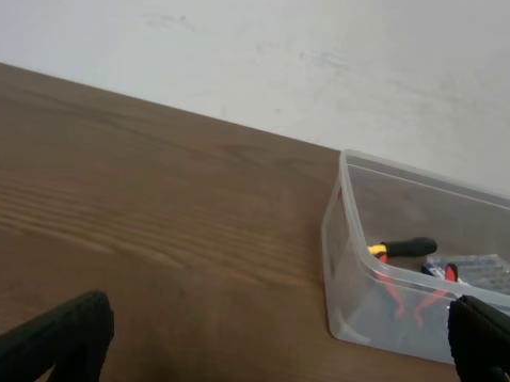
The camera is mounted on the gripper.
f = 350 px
To bring the tool in line with the container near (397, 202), nudge it right.
The approach depth from the fingertips to the container is about 287 millimetres.
